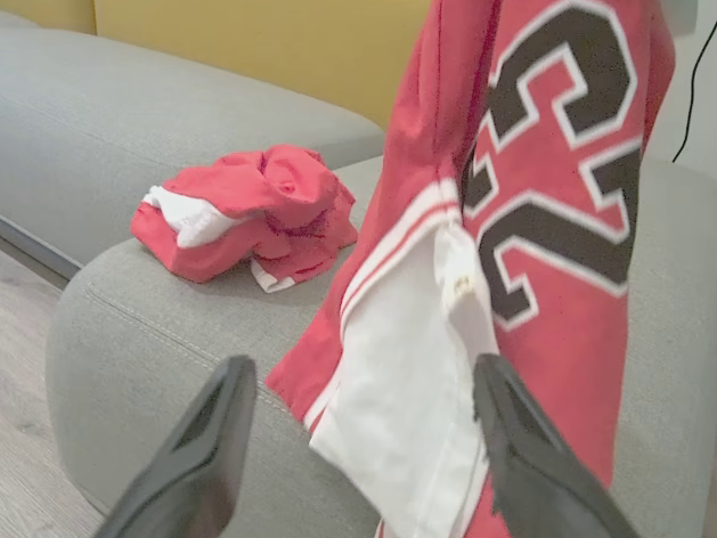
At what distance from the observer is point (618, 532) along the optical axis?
69 millimetres

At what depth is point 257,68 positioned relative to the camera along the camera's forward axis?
4.545 feet

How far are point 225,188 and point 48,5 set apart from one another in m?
1.783

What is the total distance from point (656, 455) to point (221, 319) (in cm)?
33.1

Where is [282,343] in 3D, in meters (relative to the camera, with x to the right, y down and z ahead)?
(-0.057, 0.055, 0.412)

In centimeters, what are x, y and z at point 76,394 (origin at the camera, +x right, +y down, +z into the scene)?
(-25.0, 11.2, 49.3)

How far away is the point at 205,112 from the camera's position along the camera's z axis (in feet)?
3.088

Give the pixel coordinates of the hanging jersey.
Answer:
[553,141]

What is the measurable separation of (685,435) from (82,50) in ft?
4.465

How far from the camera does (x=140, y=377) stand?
1.439 feet

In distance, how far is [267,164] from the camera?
1.541 feet

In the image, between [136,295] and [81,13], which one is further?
[81,13]

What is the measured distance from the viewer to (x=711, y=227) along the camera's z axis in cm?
80.9

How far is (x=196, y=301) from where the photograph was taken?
45.5 cm

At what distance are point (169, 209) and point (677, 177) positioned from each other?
909 mm

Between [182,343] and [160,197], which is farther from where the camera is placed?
[160,197]

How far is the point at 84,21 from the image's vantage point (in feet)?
5.728

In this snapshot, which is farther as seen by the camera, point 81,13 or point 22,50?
point 81,13
